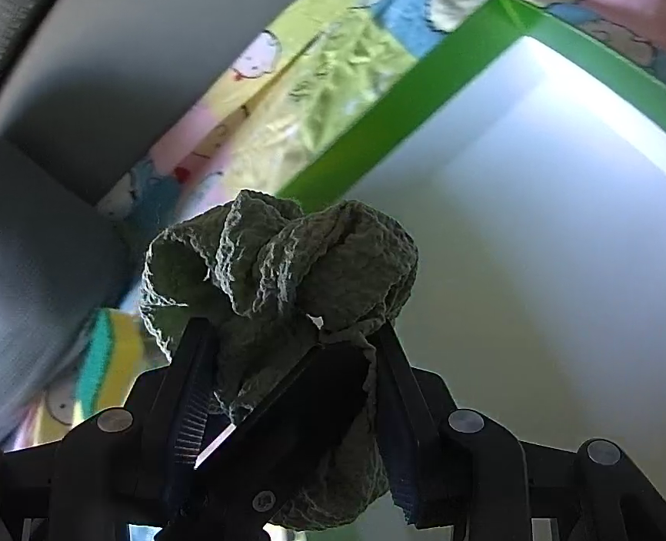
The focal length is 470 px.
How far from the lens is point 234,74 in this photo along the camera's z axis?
1.860 feet

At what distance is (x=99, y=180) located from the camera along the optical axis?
66.3 cm

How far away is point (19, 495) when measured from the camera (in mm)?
62

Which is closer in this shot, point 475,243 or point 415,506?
point 415,506

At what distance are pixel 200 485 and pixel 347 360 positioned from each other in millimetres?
41

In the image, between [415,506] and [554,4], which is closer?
[415,506]

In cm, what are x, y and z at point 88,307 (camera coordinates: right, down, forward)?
(-31.6, 5.5, 55.9)

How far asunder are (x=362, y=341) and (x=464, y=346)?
140mm

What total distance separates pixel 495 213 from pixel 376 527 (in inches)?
6.90

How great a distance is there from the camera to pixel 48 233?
1.764 ft

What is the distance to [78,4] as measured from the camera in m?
0.506

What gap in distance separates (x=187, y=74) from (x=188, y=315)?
1.850 ft

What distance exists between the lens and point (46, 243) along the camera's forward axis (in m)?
0.532

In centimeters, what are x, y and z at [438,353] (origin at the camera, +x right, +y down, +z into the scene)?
(5.4, 4.3, 23.8)

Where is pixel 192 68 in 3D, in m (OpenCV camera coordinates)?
(-0.187, -0.270, 0.577)

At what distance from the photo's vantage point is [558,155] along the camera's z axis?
0.231 metres

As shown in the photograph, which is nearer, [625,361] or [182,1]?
[625,361]

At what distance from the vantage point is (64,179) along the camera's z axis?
65.7cm

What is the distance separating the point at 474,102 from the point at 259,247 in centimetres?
21.0

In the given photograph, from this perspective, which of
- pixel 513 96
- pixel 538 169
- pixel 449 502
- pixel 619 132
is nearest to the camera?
pixel 449 502

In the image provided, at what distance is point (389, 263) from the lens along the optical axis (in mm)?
106

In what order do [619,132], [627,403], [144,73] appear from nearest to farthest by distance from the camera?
[627,403]
[619,132]
[144,73]

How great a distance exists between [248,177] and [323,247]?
0.404 metres
